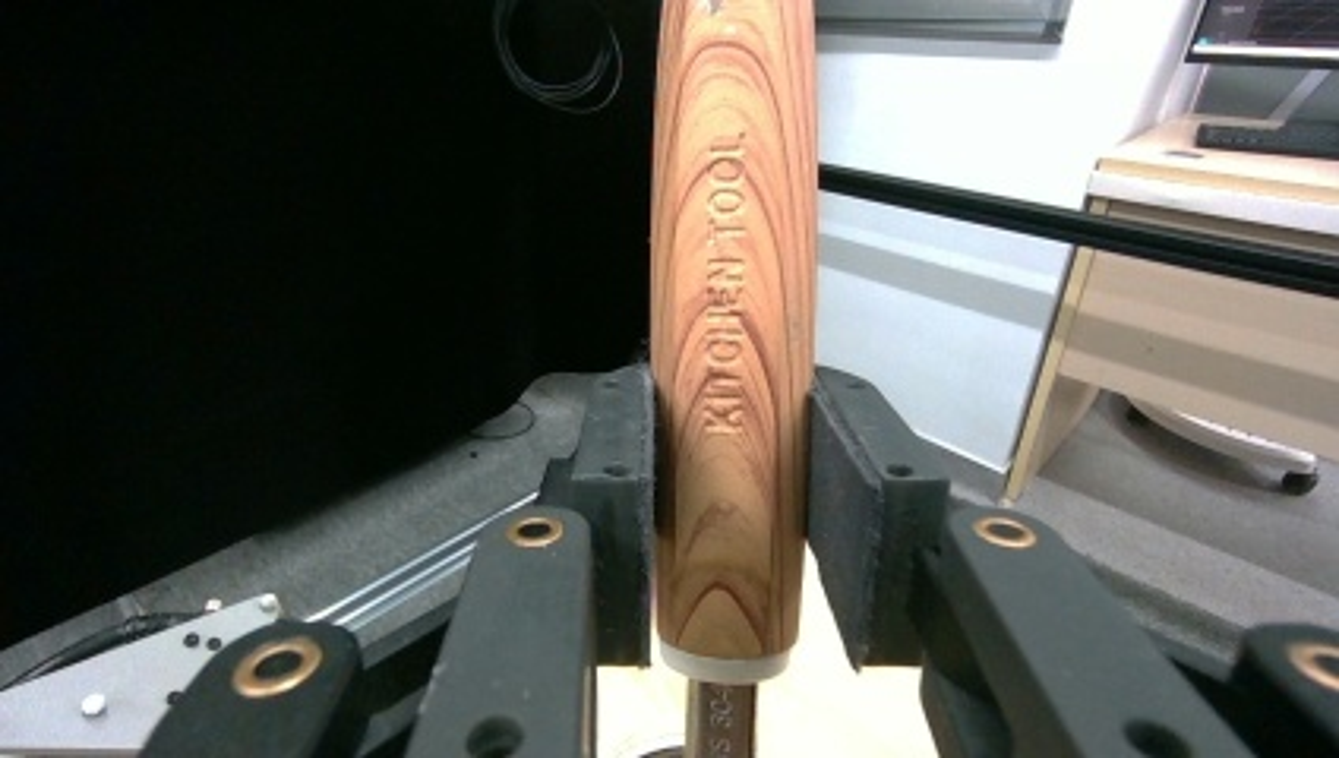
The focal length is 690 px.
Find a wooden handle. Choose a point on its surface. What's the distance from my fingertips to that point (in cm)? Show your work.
Where the fingertips would meet: at (722, 431), depth: about 11.2 cm
Wooden handle: at (737, 165), depth: about 9.2 cm
Ahead = object depth - fingertip depth = 9.2 - 11.2 = -2.0 cm
Right of the fingertips: about 0.0 cm
Down from the fingertips: about -3.7 cm
Distance = sqrt(ahead^2 + right^2 + down^2) = sqrt((-2.0)^2 + 0.0^2 + (-3.7)^2) = 4.2 cm
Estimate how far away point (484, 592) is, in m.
0.061
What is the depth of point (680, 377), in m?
0.096
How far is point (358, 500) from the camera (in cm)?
153.0
